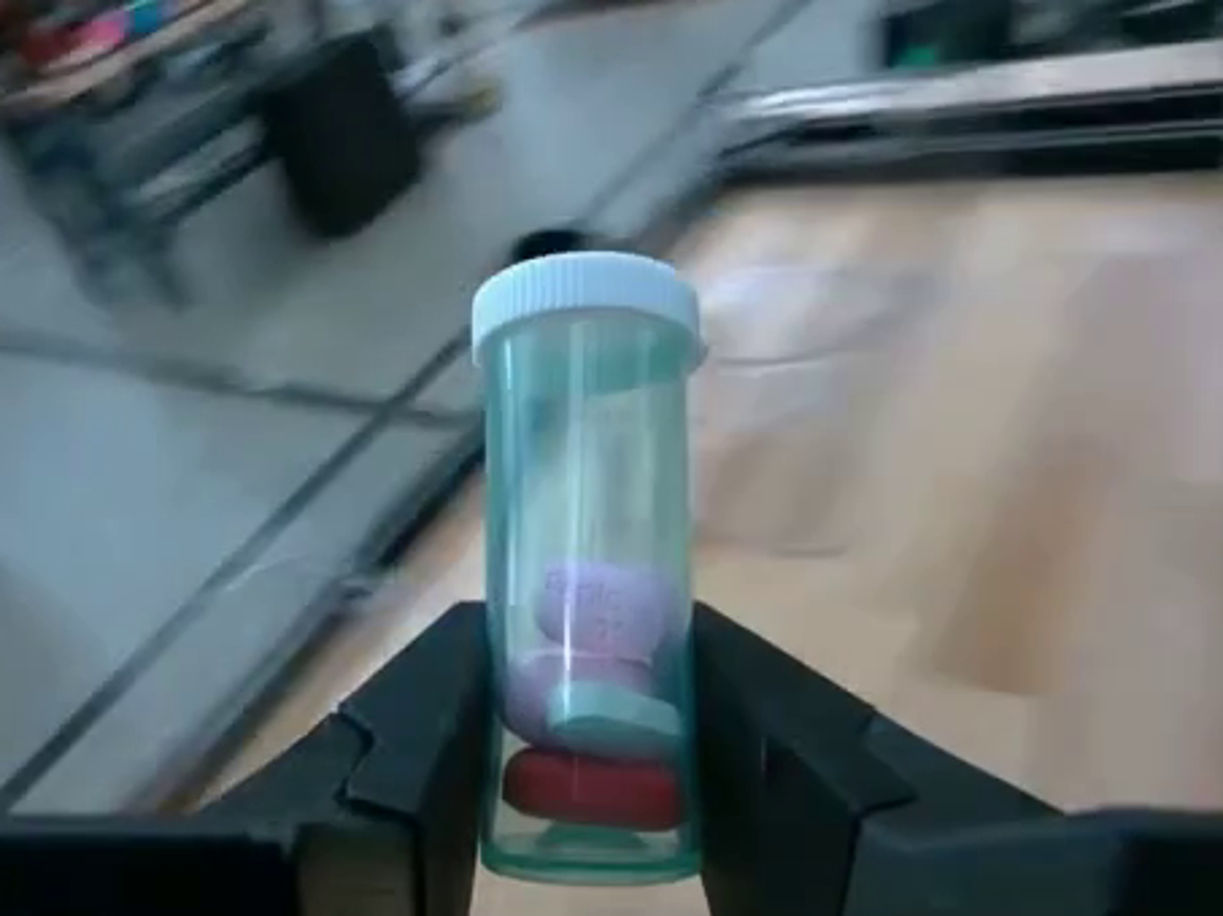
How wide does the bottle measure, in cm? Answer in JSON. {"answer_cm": 2.2}
